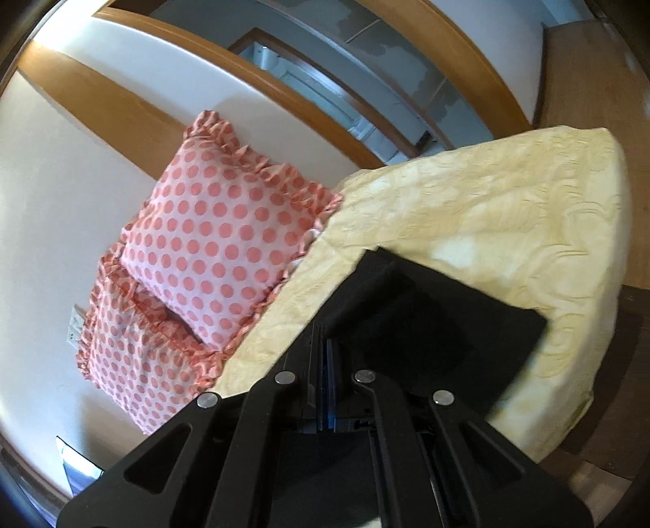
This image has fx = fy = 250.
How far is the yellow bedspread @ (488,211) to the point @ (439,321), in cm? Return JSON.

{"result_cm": 9.2}

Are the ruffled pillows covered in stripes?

No, the ruffled pillows are covered in polka dots.

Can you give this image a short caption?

Gripper over black cloth on a bed

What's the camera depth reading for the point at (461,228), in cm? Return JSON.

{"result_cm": 17.2}

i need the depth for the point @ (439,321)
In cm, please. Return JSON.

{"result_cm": 14.0}

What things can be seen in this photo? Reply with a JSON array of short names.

["pillows", "bed", "bedspread", "folded cloth", "robot gripper", "wall", "wall outlet", "wood trim", "floor"]

